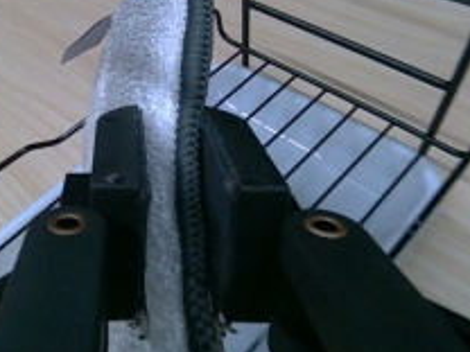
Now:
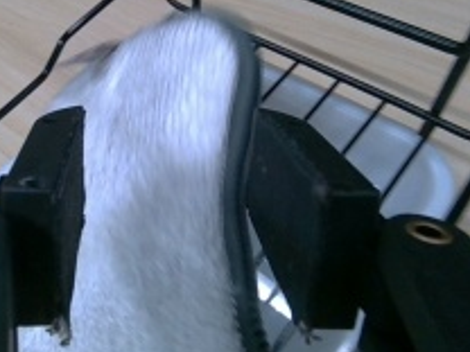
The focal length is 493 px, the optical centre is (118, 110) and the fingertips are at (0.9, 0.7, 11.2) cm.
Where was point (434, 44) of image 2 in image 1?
[428, 81]
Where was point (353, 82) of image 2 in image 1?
[368, 108]
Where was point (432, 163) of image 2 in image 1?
[427, 174]
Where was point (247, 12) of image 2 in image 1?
[284, 49]
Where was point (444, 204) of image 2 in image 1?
[425, 204]
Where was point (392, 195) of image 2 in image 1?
[390, 196]
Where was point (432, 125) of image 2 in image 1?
[428, 144]
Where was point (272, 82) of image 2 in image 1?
[302, 105]
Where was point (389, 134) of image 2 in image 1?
[394, 149]
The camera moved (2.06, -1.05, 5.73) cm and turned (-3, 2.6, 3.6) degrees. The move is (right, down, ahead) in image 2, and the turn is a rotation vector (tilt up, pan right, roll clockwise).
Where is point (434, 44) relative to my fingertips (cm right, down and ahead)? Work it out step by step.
In image 1: (428, 81)
Lens distortion: small
Without the rotation = (428, 81) rotated by (3, -2.6, -3.6) degrees = (396, 38)
Shift in x = 396 - 434 = -38 px
Pixels from centre = 396 - 118 = 278 px
Depth = (focal length * move right - pixels from centre * move ahead) / shift = (493 * 2.06 - 278 * 5.73) / (-38) = (1015.58 - 1592.94) / (-38) = -577.36 / (-38) = 15.2 cm
Right of the camera = (x - centre x) * depth / focal length = (434 - 118) * 15.2 / 493 = 9.7 cm
Down from the camera = (y - centre y) * depth / focal length = (44 - 110) * 15.2 / 493 = -2.0 cm
Offset = (right, down, depth) - fingertips = (9.7, -2.0, 15.2) - (0.9, 0.7, 11.2) = (8.8, -2.7, 4.0) cm
Would closing now pinch that exact spot? no
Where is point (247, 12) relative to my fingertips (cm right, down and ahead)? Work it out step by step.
In image 1: (284, 49)
Lens distortion: small
Without the rotation = (284, 49) rotated by (3, -2.6, -3.6) degrees = (256, 14)
Shift in x = 256 - 247 = 9 px, too small to triangulate
Estimated depth ≈ 26.2 cm
Right of the camera = (x - centre x) * depth / focal length = (247 - 118) * 26.2 / 493 = 6.9 cm
Down from the camera = (y - centre y) * depth / focal length = (12 - 110) * 26.2 / 493 = -5.2 cm
Offset = (right, down, depth) - fingertips = (6.9, -5.2, 26.2) - (0.9, 0.7, 11.2) = (6.0, -5.9, 15.0) cm
Would closing now pinch that exact spot? no
